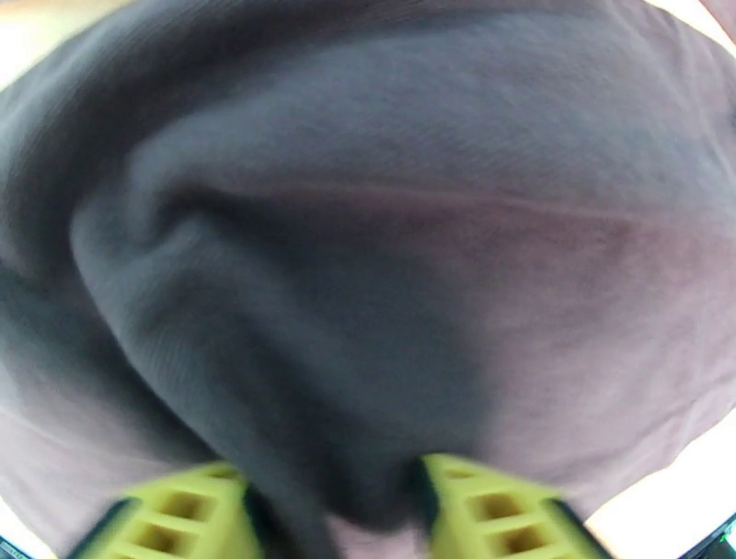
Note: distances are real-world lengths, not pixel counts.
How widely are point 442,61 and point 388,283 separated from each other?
0.048 metres

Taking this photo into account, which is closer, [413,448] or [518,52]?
[518,52]

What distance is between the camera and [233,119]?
0.066 metres

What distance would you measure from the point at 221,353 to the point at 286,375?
1.5 cm

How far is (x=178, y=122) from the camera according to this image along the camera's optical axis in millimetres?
69

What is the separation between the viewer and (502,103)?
0.066 metres

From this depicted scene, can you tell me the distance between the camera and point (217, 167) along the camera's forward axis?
2.64 inches

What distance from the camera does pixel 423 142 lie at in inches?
2.64

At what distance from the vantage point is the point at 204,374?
7.4 centimetres

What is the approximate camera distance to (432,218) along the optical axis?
7.9 centimetres

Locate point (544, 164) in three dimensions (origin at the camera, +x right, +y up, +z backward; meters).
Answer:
(0.042, 0.025, -0.070)

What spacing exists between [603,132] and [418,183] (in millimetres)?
49

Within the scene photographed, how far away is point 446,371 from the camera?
8.6 centimetres

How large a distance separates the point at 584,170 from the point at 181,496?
11.1 centimetres

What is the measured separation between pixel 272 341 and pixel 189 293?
0.020 metres

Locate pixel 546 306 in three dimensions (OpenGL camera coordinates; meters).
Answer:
(0.051, -0.006, -0.087)

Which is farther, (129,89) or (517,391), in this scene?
(517,391)

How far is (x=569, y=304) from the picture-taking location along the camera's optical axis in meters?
0.087

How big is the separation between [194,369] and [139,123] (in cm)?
5.4

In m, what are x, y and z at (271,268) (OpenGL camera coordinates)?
(-0.015, 0.003, -0.076)
